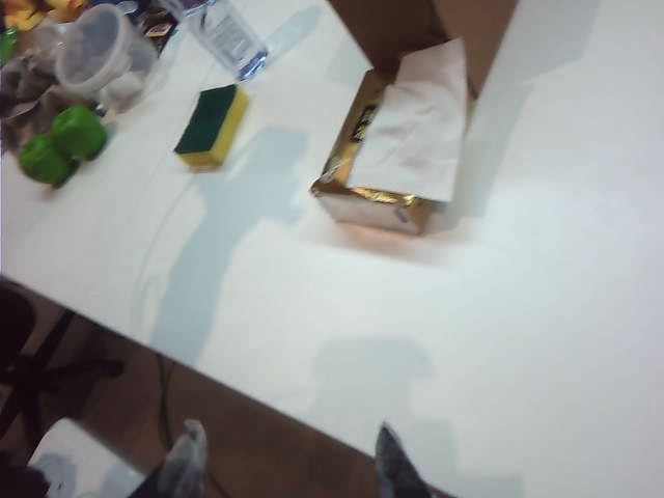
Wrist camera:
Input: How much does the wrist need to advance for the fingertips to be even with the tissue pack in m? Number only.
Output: 0.275
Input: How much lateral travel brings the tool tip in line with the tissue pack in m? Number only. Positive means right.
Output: +0.057
